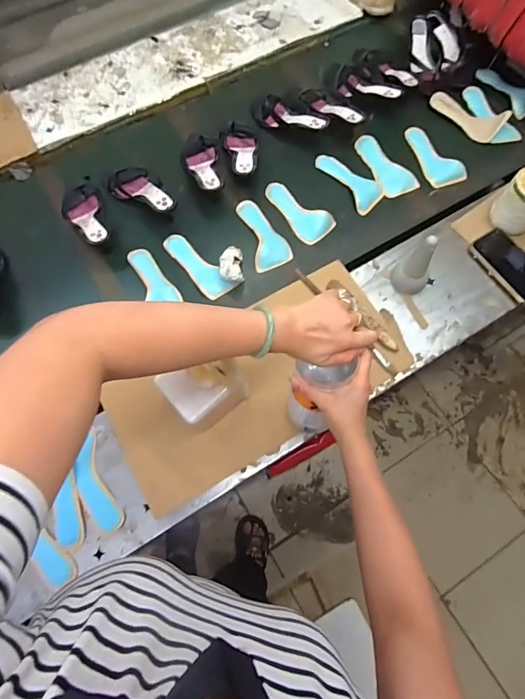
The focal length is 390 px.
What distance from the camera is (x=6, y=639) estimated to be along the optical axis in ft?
0.601

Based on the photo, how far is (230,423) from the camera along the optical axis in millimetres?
662

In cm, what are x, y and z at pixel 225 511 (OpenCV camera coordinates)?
(-12.6, 55.5, 134.7)

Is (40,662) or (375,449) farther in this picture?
(375,449)

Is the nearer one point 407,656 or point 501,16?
point 407,656

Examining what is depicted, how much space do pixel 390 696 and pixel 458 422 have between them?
4.062ft

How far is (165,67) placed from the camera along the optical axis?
3.240 ft

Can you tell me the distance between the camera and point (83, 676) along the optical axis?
19.2 centimetres

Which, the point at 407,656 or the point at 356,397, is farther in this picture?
the point at 356,397

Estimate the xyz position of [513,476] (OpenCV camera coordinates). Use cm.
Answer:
(87.1, 44.0, 136.1)

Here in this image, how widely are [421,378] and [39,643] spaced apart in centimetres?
152.4

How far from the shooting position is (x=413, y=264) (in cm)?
71.2

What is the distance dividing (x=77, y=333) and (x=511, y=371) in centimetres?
162.4

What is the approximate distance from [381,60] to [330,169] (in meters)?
0.362

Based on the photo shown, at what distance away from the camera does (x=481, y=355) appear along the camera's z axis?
1.527 metres

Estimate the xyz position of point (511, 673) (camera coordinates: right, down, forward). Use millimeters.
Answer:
(731, 951, 1153)

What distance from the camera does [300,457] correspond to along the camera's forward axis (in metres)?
1.355

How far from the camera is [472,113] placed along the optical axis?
94.7 cm

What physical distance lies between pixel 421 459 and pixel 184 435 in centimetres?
105.5

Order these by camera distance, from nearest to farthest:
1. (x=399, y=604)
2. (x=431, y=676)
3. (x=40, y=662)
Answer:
(x=40, y=662), (x=431, y=676), (x=399, y=604)

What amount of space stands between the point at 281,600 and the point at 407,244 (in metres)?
1.126

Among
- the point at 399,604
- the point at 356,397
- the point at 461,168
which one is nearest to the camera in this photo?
the point at 399,604

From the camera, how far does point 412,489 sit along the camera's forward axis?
1.382m
